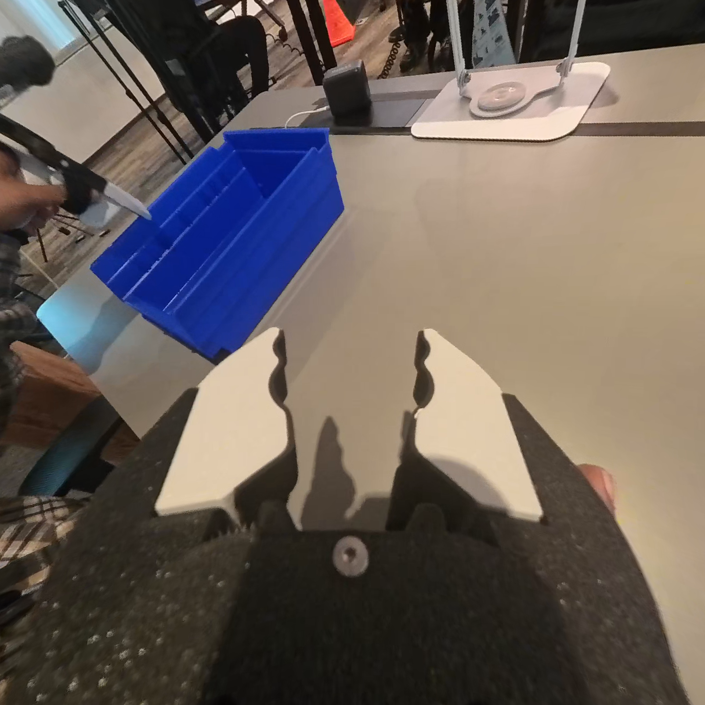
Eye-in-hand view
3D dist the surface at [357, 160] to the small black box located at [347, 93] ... 166 mm
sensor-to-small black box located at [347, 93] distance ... 539 mm
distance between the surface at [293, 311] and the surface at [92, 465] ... 421 mm
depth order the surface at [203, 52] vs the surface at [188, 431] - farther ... The surface at [203, 52]
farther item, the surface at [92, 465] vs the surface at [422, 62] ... The surface at [422, 62]
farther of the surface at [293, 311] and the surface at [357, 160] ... The surface at [357, 160]
